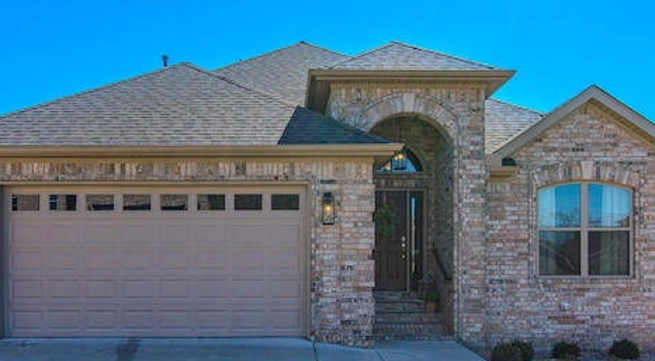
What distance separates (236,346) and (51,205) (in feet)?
11.6

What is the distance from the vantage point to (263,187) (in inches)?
334

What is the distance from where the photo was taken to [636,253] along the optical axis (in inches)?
392

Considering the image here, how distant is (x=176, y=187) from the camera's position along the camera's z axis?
8431mm

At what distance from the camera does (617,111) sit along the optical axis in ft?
32.3

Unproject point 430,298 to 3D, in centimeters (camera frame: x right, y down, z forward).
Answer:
(185, 212, 1008)

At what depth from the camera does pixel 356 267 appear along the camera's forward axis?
833cm

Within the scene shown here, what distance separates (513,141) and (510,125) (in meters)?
1.42

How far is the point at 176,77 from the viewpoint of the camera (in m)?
10.4

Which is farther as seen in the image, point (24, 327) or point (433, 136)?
point (433, 136)

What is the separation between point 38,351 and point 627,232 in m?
9.68

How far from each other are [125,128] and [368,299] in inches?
178

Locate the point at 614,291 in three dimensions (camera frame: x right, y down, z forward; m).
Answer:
(5.00, 1.94, 9.88)

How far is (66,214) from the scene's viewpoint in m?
8.33

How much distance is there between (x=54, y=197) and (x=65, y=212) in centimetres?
30

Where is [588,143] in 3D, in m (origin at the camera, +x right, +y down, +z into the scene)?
(4.55, -0.63, 10.01)

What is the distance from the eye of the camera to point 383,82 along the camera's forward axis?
9.36 metres

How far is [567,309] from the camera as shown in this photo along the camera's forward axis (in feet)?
32.1

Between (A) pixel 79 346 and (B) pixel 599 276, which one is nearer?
(A) pixel 79 346

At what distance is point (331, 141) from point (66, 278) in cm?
446
